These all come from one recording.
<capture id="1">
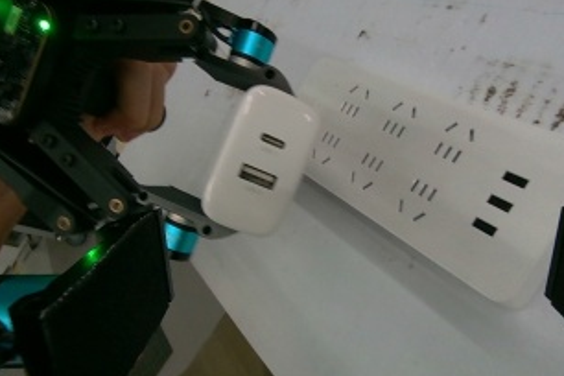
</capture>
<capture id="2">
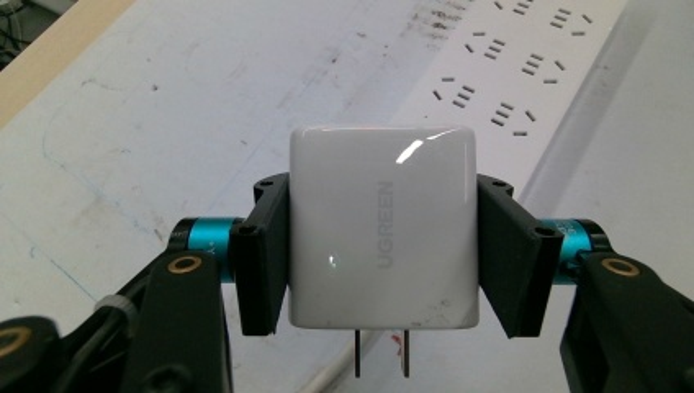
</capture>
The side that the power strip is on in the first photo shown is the right.
